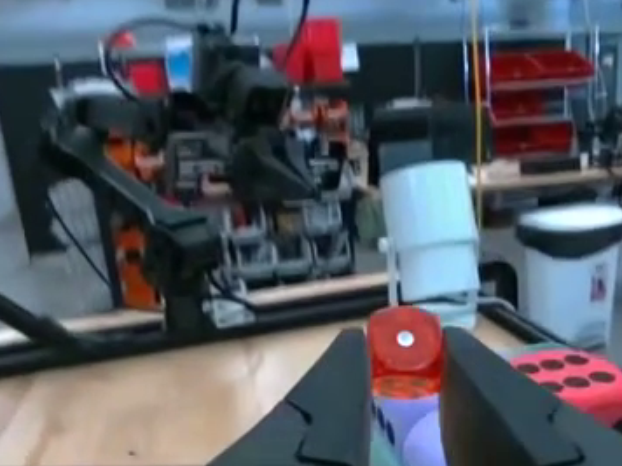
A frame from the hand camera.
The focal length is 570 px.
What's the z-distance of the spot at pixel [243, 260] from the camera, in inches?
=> 95.8 in
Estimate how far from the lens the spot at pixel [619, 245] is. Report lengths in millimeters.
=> 2594 mm
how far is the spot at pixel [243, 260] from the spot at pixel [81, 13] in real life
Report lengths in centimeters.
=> 363.4 cm
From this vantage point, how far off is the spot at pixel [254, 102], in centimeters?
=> 54.0 cm
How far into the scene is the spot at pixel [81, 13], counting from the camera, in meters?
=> 5.046 m
